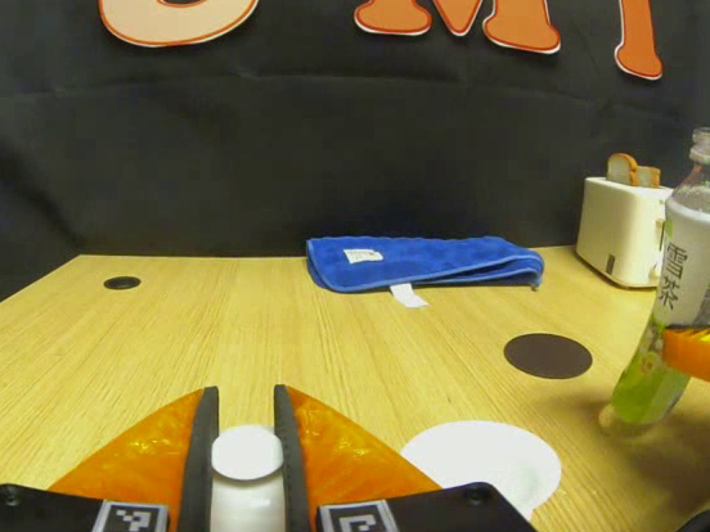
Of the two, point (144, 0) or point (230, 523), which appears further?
point (144, 0)

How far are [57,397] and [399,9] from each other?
708mm

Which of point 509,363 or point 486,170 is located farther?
point 486,170

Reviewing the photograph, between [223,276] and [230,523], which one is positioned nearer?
[230,523]

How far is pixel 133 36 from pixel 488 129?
593mm

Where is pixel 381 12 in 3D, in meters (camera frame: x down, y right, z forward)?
(-0.428, 0.069, 0.519)

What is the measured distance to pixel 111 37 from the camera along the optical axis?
0.460 meters

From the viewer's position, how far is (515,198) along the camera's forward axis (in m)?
0.696

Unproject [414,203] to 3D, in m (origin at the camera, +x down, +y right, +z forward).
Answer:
(-0.114, 0.103, 0.680)

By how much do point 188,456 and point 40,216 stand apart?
2.238ft

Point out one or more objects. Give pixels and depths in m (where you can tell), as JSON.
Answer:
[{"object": "white teacup lid", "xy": [248, 469], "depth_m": 0.099}, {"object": "open white teacup", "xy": [480, 458]}, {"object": "bottle", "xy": [684, 279]}, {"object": "dark round coaster", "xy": [546, 356], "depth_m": 0.405}, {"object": "folded blue towel", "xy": [426, 262], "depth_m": 0.628}, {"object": "wooden table", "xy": [86, 365], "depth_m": 0.322}]

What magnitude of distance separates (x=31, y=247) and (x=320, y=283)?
511 mm

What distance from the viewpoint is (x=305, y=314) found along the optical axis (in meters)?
0.510

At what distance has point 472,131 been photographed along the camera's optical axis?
62.1 centimetres

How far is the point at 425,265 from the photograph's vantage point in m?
0.621

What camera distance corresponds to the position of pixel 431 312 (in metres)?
0.524

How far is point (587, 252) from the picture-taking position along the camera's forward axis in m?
0.681

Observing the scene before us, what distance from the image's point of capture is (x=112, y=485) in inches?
3.00
